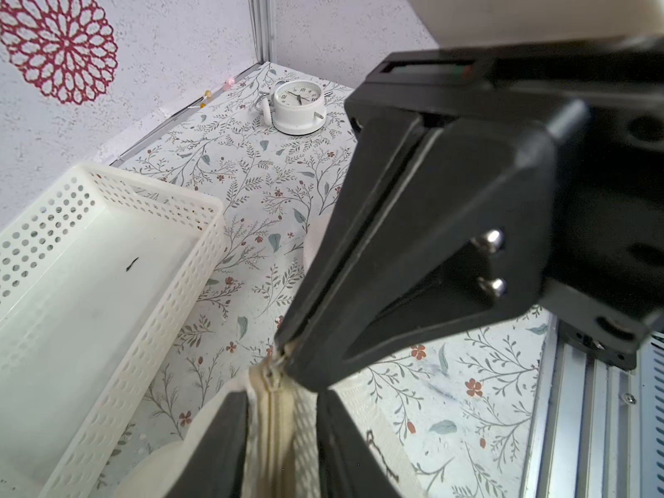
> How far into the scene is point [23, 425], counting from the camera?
Roughly 9.6 in
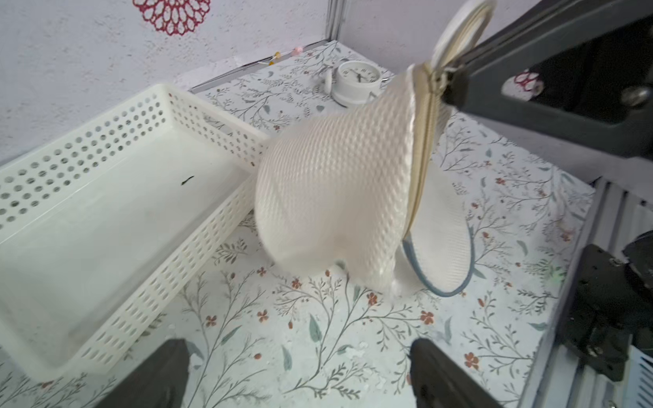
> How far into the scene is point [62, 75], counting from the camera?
Roughly 16.1 in
